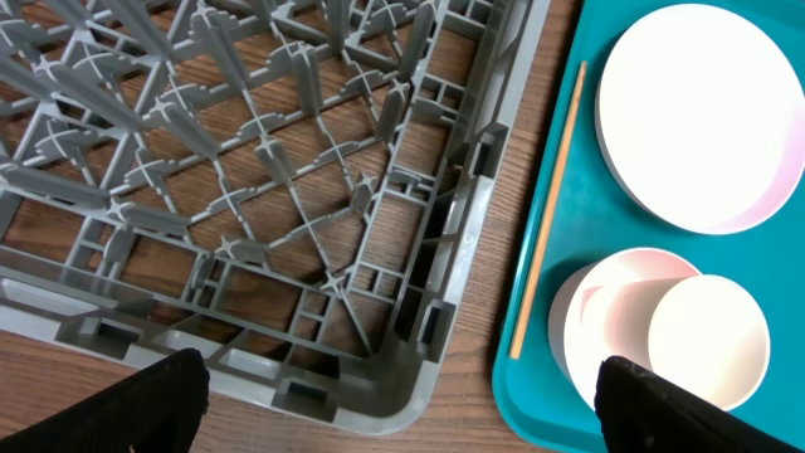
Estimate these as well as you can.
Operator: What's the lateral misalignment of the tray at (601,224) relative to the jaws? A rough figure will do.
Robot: The arm's lateral step to align the jaws with the tray at (601,224) is 0.16 meters right.
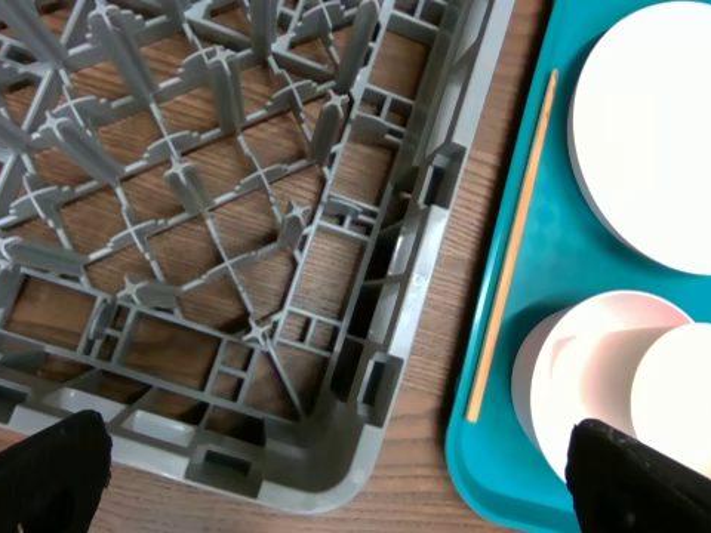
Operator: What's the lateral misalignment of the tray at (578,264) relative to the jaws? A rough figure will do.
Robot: The arm's lateral step to align the jaws with the tray at (578,264) is 0.16 meters right.
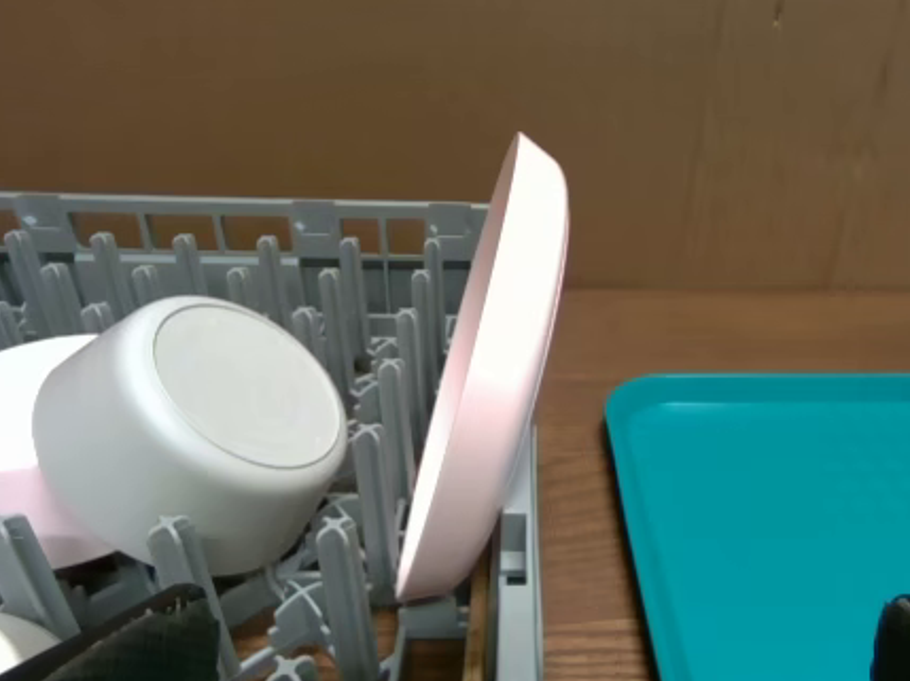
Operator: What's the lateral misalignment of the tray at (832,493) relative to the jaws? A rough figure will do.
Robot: The arm's lateral step to align the jaws with the tray at (832,493) is 0.16 meters right.
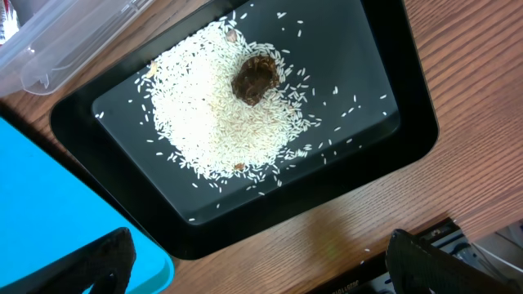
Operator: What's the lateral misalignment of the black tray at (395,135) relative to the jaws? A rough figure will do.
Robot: The arm's lateral step to align the jaws with the black tray at (395,135) is 0.13 meters right.
